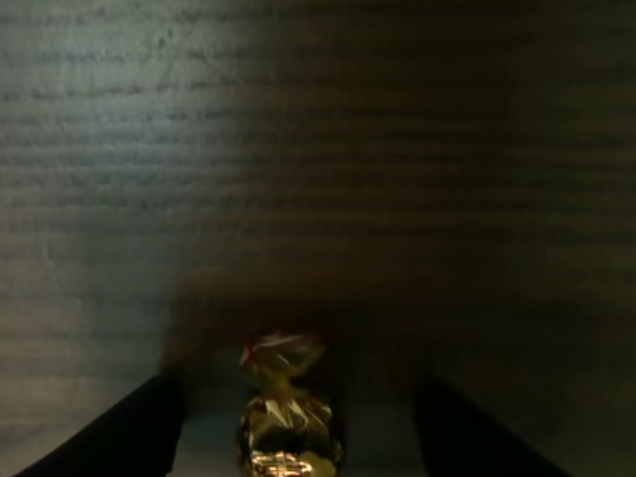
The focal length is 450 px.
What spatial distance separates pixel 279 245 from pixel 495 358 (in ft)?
0.166

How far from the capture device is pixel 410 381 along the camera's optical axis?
9.5cm

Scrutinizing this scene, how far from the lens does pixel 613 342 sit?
0.307 feet

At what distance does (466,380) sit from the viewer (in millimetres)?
95

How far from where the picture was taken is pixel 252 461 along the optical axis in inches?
3.47

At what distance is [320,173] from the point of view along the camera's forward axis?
8.1cm

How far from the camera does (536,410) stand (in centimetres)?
9.8

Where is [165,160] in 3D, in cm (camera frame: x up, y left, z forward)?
(1.4, 2.7, 7.9)

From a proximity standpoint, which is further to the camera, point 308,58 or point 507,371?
point 507,371

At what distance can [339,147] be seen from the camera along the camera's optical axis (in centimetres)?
8.0

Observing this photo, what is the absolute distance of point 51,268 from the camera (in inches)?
3.33

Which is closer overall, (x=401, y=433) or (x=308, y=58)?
(x=308, y=58)

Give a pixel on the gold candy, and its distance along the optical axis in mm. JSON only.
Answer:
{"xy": [293, 429], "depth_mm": 87}

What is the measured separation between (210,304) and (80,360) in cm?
3.1

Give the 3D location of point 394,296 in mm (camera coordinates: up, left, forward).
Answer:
(-11, -15, 89)

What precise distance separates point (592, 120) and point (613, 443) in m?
0.072

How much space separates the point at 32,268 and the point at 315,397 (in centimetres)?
6.1
